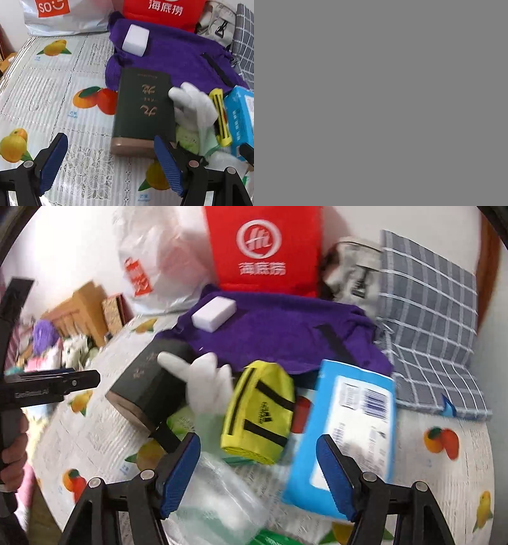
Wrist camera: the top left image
Measured from the camera, the closer of pixel (133, 189) and the whole bench located at (39, 99) is pixel (133, 189).
The image puts the dark green book located at (144, 108) at a depth of 0.18 metres.
The camera sees the white sponge block located at (136, 41) at a depth of 0.29 metres.
The segment joining the purple towel located at (178, 57) and the whole bench located at (39, 99) has a length of 0.33 metres.
Out of pixel (197, 15) and pixel (32, 174), closest to the camera is pixel (32, 174).
